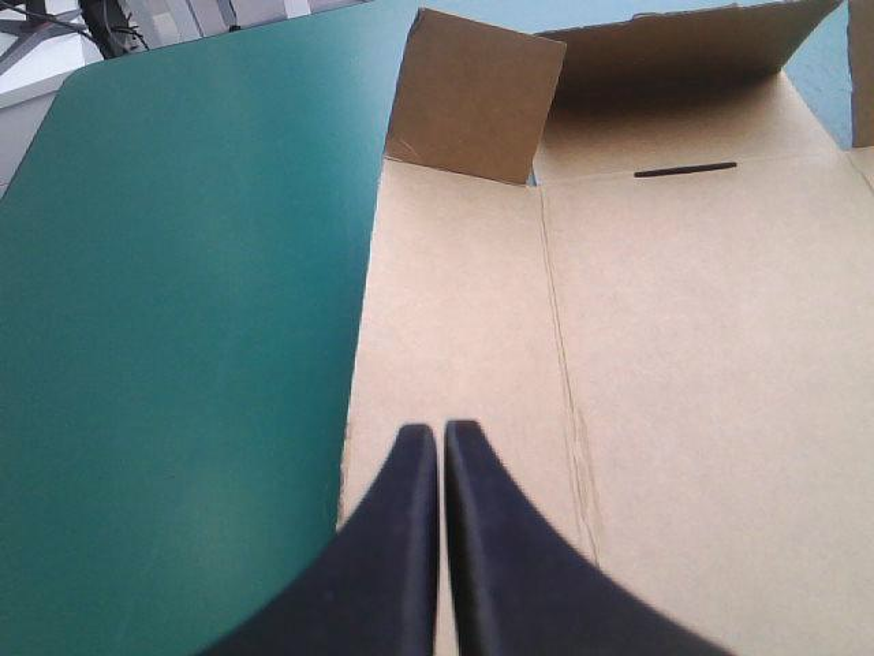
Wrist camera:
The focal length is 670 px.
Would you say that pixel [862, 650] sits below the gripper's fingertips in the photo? yes
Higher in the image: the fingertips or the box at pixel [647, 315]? the box at pixel [647, 315]
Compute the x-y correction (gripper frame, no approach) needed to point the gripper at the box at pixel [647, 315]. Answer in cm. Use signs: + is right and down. [+11.0, +6.0]
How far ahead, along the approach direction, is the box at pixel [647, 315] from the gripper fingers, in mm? 215
